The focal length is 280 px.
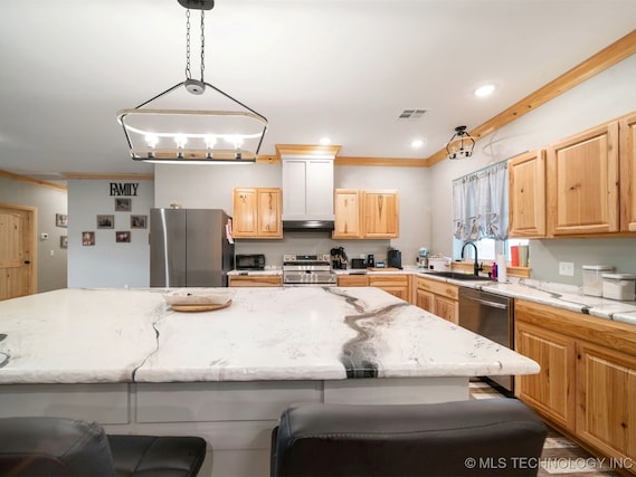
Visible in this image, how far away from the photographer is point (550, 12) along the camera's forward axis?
1746mm

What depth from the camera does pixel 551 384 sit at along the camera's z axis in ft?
6.36

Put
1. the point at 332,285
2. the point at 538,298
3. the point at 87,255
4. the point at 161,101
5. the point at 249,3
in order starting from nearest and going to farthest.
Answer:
1. the point at 249,3
2. the point at 538,298
3. the point at 161,101
4. the point at 332,285
5. the point at 87,255

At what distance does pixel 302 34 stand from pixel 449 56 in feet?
3.62

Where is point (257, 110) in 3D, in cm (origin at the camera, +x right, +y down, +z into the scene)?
(-62, -131, 290)

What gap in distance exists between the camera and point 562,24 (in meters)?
1.84

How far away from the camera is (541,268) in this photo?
2.71 metres

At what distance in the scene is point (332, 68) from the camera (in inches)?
88.3

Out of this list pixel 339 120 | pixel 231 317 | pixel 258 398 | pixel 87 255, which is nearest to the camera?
pixel 258 398

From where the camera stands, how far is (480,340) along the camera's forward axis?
104cm

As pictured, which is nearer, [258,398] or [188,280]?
[258,398]

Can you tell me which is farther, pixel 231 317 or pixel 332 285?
pixel 332 285

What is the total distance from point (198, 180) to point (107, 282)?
9.43 feet

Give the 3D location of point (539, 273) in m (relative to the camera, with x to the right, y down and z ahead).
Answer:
(2.09, 0.33, 2.74)

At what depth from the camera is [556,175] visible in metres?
2.21

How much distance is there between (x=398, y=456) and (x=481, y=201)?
3.66m

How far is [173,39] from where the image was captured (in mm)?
1907

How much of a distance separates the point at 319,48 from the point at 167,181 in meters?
3.40

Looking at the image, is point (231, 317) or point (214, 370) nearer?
point (214, 370)

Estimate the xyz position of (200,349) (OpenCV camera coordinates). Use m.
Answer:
(-0.38, 0.36, 0.92)

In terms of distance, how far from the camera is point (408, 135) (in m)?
3.68

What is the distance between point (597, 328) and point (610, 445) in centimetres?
62

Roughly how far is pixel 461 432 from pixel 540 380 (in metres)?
2.16
